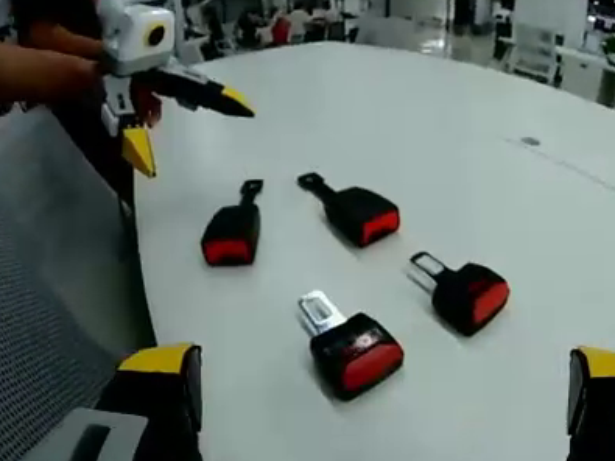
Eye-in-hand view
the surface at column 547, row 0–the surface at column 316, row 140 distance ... 530.8 cm
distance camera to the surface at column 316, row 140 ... 52.7 cm
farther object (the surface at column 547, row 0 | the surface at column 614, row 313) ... the surface at column 547, row 0
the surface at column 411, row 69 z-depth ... 96.5 cm
